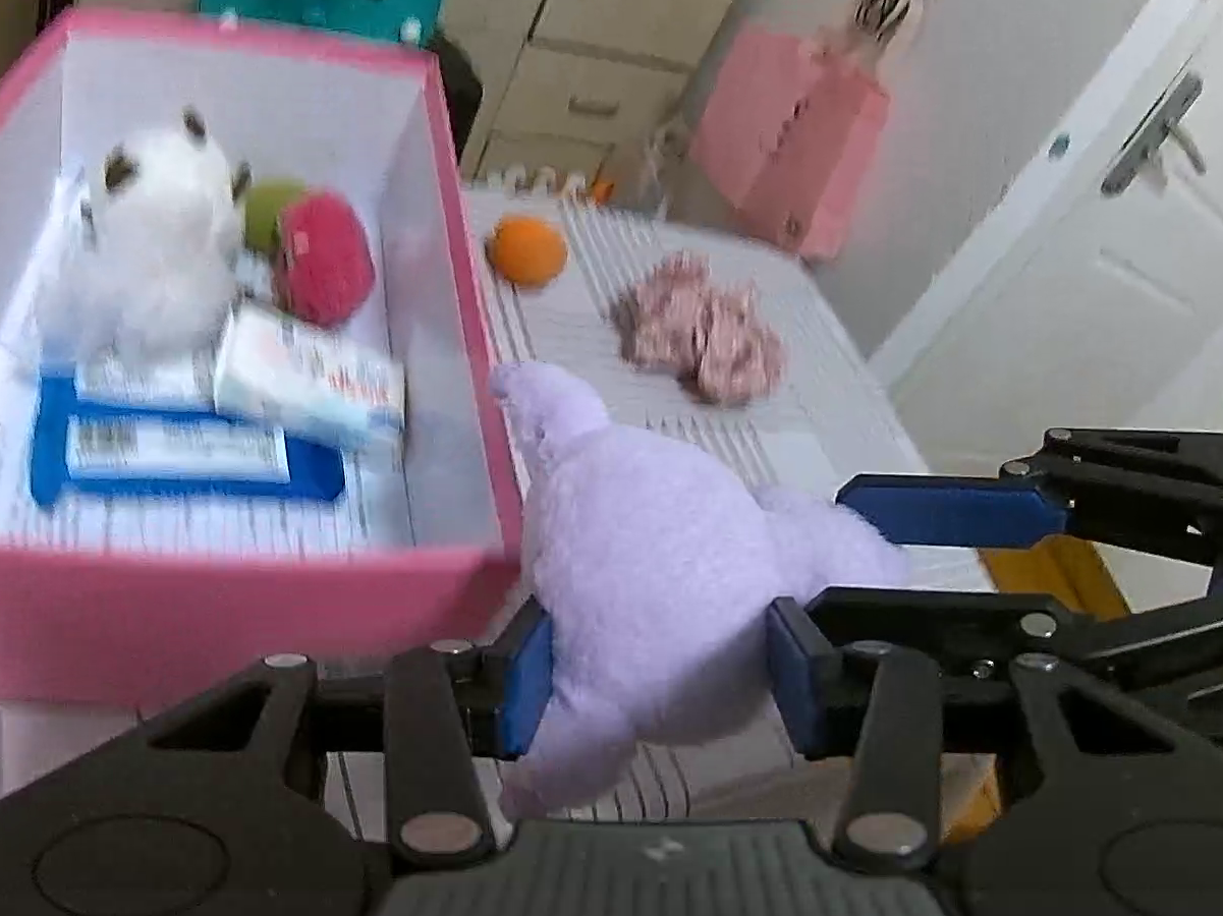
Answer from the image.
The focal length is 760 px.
Towing the orange ball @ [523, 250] and the purple plush toy away from the lens together, is the purple plush toy the trailing one? Return JSON.

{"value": "yes"}

First claim: the purple plush toy is not nearer the camera than the orange ball. Second claim: the orange ball is not nearer the camera than the purple plush toy. Which is accurate, the first claim or the second claim? Return JSON.

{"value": "the second claim"}

If the image is covered over from the top downward, is the purple plush toy hidden before the orange ball? Return JSON.

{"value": "no"}

Measuring x from the photo's centre, increasing to the left, is the pink box @ [104, 623]'s horizontal error positive or negative? Return JSON.

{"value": "positive"}

